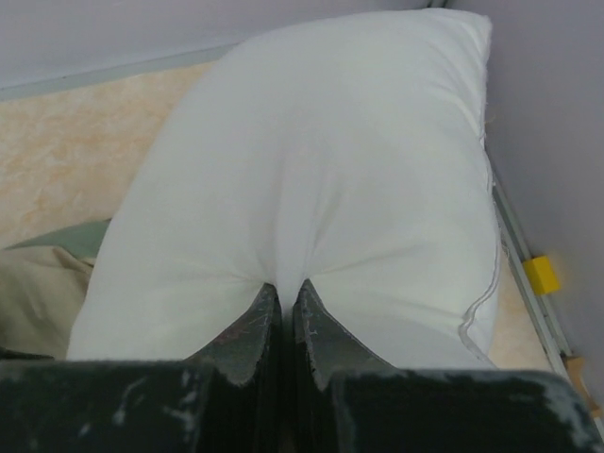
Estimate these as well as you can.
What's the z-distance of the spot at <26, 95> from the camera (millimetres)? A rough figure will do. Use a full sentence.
As far as I can tell, the spot at <26, 95> is 560 mm from the camera.
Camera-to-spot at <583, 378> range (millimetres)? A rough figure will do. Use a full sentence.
The z-distance from the camera to the spot at <583, 378> is 563 mm.
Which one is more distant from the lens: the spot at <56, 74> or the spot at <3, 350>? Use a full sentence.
Between the spot at <56, 74> and the spot at <3, 350>, the greater distance from the camera belongs to the spot at <56, 74>.
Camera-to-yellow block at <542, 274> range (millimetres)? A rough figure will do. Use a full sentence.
The range from the camera to the yellow block at <542, 274> is 568 mm.
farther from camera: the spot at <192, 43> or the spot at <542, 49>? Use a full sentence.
Given the spot at <192, 43> and the spot at <542, 49>, the farther one from the lens is the spot at <192, 43>.
